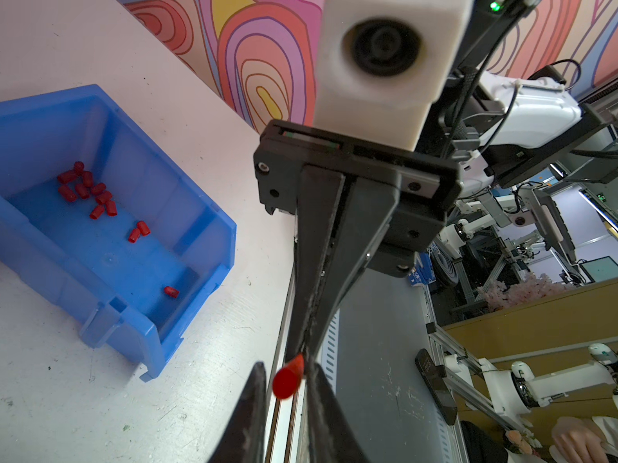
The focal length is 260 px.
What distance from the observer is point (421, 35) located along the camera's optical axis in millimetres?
86

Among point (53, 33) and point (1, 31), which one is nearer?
point (1, 31)

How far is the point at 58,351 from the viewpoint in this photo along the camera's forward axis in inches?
8.98

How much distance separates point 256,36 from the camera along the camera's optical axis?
591mm

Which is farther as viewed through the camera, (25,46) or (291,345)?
(25,46)

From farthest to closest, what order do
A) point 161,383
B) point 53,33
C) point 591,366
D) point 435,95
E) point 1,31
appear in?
1. point 591,366
2. point 53,33
3. point 1,31
4. point 161,383
5. point 435,95

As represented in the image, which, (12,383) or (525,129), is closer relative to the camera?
(12,383)

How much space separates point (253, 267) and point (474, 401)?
2.462 feet

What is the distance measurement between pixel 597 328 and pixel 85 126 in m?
2.705

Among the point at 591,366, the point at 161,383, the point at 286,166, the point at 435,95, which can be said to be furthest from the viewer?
the point at 591,366

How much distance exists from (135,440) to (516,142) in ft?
1.758

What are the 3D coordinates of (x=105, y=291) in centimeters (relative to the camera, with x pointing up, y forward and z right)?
(-4.3, 18.8, -15.6)

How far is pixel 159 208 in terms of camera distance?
1.040 ft

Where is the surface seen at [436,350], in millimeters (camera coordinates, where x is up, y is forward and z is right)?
(-316, 787, 356)

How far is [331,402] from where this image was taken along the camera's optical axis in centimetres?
7.7

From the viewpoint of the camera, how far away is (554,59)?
0.576 m

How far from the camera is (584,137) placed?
0.350 m

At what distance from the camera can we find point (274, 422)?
35.0 cm

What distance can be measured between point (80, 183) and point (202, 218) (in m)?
0.156

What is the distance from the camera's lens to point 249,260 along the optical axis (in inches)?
17.67

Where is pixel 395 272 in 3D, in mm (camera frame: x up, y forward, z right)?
(-25, 176, 55)

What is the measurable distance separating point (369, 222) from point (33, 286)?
31.6 centimetres

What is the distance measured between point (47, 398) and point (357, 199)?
306mm
